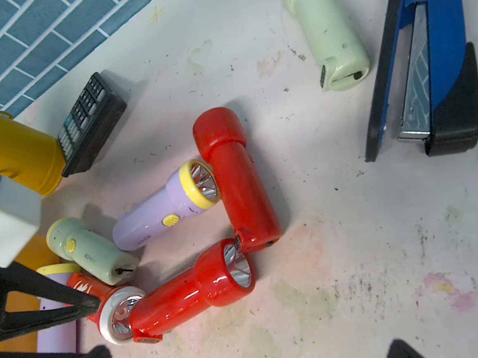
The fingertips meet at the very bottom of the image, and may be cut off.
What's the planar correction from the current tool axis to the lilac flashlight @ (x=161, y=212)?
left: 7.9 centimetres, then down: 4.6 centimetres

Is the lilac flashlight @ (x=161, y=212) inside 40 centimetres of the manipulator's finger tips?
yes

